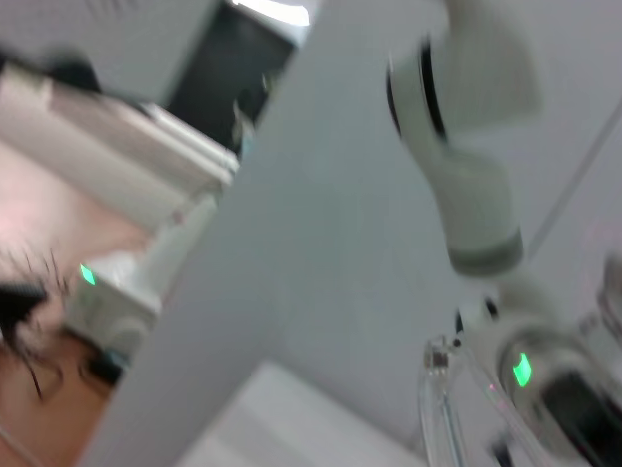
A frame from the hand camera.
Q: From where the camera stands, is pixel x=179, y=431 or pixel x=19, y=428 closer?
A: Pixel x=179, y=431
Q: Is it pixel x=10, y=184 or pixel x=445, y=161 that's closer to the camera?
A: Pixel x=445, y=161
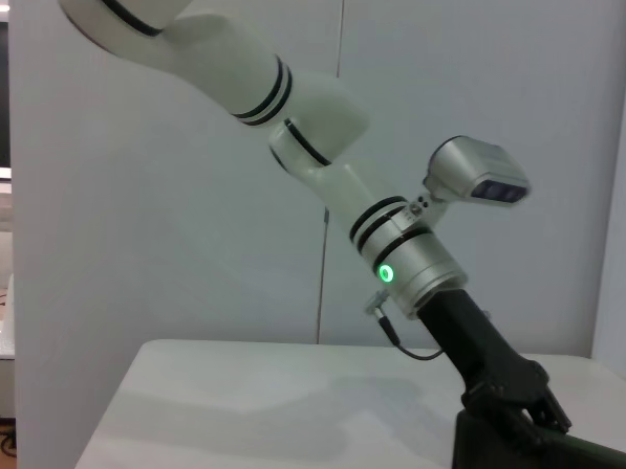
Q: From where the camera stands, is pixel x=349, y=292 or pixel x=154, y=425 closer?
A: Pixel x=154, y=425
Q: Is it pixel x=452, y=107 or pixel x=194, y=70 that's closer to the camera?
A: Pixel x=194, y=70
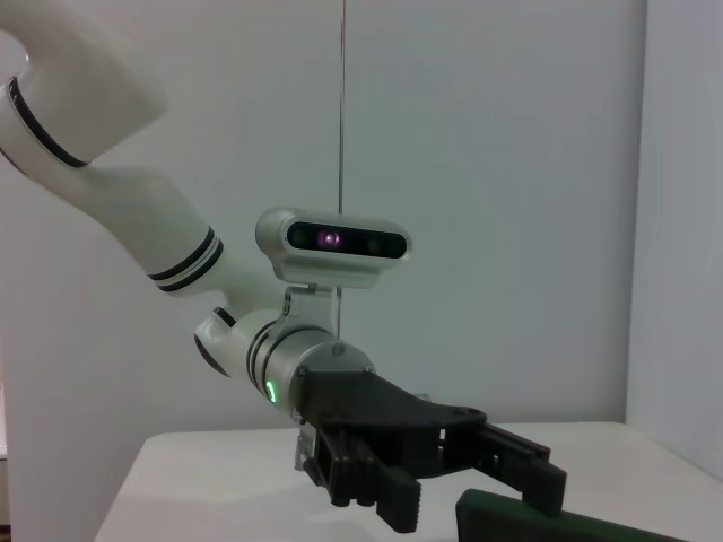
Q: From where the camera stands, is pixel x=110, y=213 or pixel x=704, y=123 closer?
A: Pixel x=110, y=213
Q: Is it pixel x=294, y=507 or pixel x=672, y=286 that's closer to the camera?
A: Pixel x=294, y=507
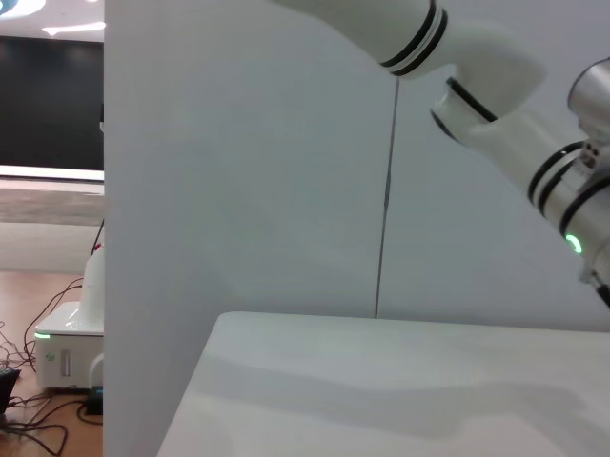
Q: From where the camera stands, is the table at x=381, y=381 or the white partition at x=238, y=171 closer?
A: The table
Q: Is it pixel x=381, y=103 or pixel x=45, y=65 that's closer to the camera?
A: Pixel x=381, y=103
